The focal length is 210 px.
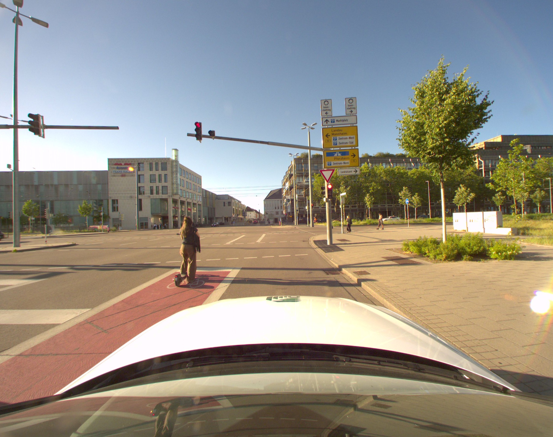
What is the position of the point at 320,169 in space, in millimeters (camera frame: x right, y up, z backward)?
(2217, 2560, -11341)

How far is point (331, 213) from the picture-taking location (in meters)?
70.9

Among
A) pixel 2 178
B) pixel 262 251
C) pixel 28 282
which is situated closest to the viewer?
pixel 28 282

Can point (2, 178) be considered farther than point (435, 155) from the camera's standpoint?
Yes

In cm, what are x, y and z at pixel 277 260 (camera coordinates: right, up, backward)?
(-12, -155, -760)

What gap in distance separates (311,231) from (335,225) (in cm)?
922

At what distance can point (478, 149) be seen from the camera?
6.84 metres

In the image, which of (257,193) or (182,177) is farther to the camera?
(182,177)

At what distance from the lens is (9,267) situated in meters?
6.91

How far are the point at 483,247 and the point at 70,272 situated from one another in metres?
12.5

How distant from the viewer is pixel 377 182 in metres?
56.9

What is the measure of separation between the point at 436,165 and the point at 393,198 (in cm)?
6992

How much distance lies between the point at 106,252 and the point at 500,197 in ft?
220

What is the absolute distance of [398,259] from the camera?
657 cm

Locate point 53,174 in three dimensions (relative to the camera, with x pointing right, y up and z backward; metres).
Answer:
(-65.19, 12.26, -59.41)

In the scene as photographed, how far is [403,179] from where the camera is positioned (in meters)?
55.7

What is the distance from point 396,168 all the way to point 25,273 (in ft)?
225

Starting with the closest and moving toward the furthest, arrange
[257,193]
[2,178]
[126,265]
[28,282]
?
[28,282]
[126,265]
[257,193]
[2,178]

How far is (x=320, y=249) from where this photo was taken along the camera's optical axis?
31.8 feet

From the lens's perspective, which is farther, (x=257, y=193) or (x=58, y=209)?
(x=58, y=209)

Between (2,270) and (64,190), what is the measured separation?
248 feet

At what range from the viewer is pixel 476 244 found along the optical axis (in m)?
6.34

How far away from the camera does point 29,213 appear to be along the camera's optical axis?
129ft
